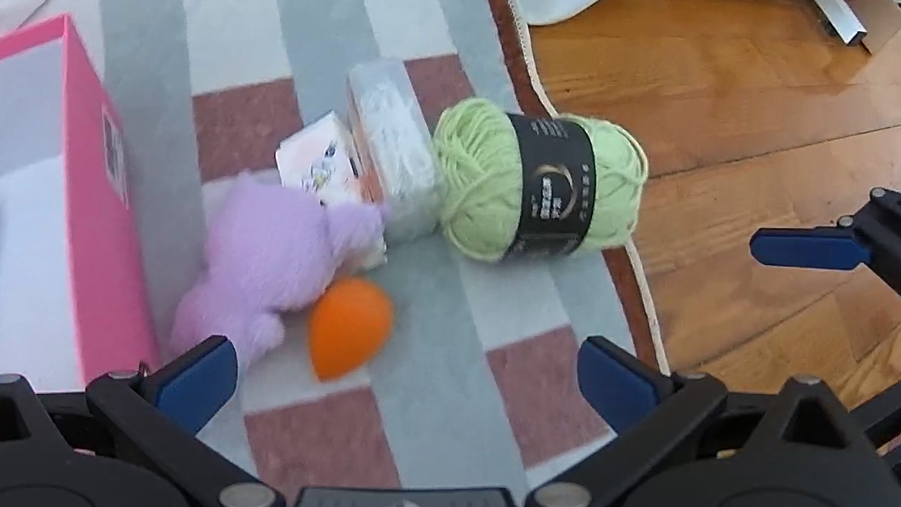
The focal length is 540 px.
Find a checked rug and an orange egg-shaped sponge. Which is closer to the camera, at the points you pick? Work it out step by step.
Checked rug: pixel (468, 318), depth: about 29.3 cm
Orange egg-shaped sponge: pixel (350, 325), depth: about 25.1 cm
Comparison: 25.1 < 29.3
Closer to the camera: orange egg-shaped sponge
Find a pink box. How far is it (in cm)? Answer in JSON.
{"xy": [102, 218], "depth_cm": 21.4}
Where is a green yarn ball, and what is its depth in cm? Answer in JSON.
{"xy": [540, 185], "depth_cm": 25.4}
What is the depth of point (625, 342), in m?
0.30
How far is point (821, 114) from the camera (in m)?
0.44
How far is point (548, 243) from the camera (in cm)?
27.1
